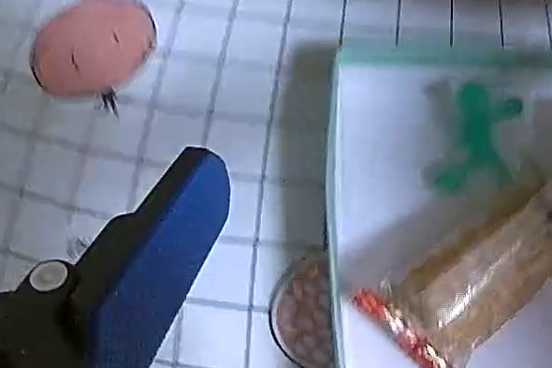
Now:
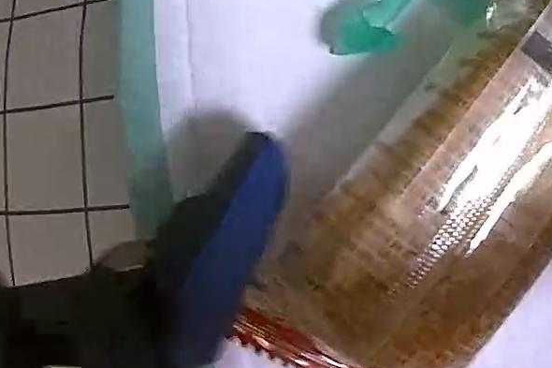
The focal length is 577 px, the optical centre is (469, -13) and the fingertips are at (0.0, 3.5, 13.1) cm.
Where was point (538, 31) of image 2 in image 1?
[538, 196]
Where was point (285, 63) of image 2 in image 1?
[403, 188]
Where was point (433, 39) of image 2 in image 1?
[483, 193]
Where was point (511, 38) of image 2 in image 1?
[529, 197]
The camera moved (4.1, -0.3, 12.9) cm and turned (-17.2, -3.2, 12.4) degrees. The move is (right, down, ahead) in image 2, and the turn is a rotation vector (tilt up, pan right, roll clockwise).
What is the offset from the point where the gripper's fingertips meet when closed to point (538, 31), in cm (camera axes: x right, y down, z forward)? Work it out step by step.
Match in image 1: (538, 196)
Lens distortion: too large to triangulate
Estimated depth: about 11.5 cm
Right of the camera = (x - centre x) * depth / focal length = (538 - 469) * 11.5 / 577 = 1.4 cm
Down from the camera = (y - centre y) * depth / focal length = (31 - (-13)) * 11.5 / 577 = 0.9 cm
Offset = (right, down, depth) - fingertips = (1.4, 0.9, 11.5) - (0.0, 3.5, 13.1) = (1.4, -2.6, -1.6) cm
Between the fingers? no
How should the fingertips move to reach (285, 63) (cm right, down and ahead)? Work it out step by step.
Match in image 1: (403, 188)
Lens distortion: small
Corrected for the turn = (403, 188) rotated by (17.2, 3.2, -12.4) degrees = (462, 13)
Disparity in x = 462 - 285 = 177 px
Pixels from centre = 462 - 469 = -7 px
Depth = (focal length * move right - pixels from centre * move ahead) / disparity = (577 * 4.1 - (-7) * 12.9) / 177 = (2365.7 - (-90.3)) / 177 = 2456 / 177 = 13.9 cm
Right of the camera: about -4.6 cm
Down from the camera: about 1.9 cm
Offset = (right, down, depth) - fingertips = (-4.6, 1.9, 13.9) - (0.0, 3.5, 13.1) = (-4.6, -1.6, 0.8) cm
Between the fingers? maybe
